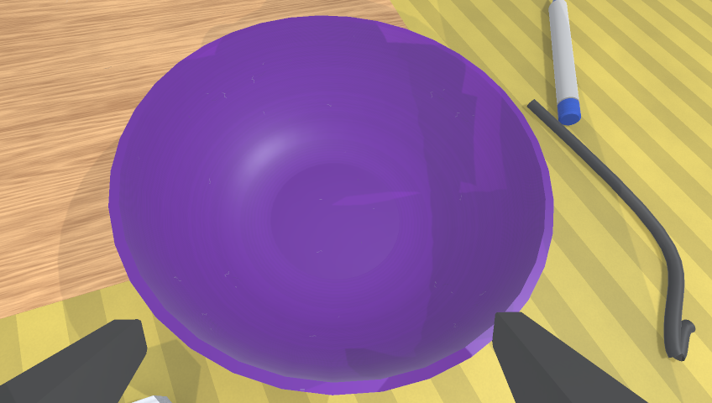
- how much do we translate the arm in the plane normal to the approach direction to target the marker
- Go 141 mm to the right and 68 mm up.
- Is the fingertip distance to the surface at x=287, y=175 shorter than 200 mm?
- yep
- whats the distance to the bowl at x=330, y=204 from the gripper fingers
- Looks like 91 mm.
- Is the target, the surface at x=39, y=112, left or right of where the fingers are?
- The surface at x=39, y=112? left.
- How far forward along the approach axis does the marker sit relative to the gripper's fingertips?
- 170 mm in the pointing direction.
